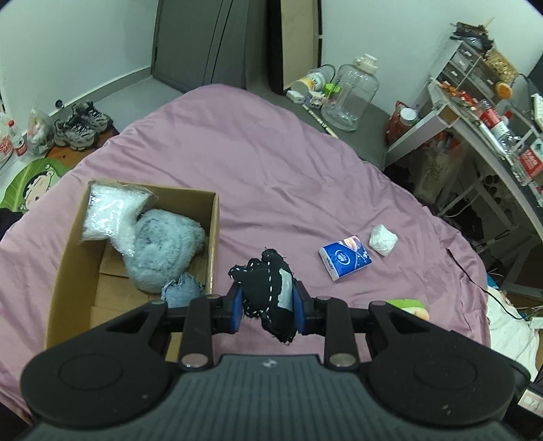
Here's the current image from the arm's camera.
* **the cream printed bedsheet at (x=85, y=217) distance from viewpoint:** not in frame
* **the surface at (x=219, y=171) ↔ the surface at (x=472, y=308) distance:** 0.594 metres
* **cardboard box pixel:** (x=68, y=258)
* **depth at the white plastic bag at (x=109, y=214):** 0.219 metres
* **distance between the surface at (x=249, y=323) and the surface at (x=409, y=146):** 0.607 metres
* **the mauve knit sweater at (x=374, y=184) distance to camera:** can't see any mauve knit sweater
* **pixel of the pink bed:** (x=272, y=163)
